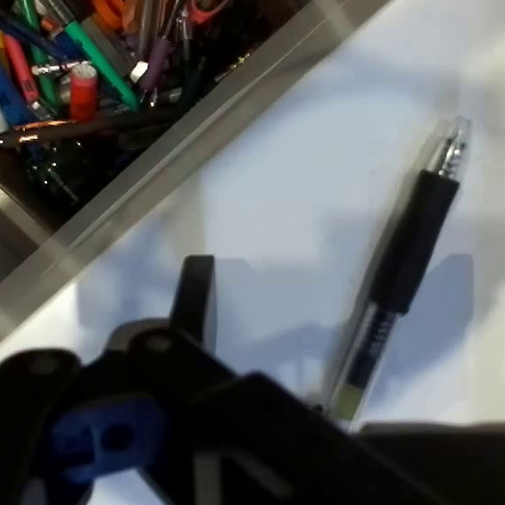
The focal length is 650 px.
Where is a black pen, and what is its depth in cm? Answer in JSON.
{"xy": [407, 252], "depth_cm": 17.0}
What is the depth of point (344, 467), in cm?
7.8
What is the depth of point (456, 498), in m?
0.081
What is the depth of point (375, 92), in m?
0.171
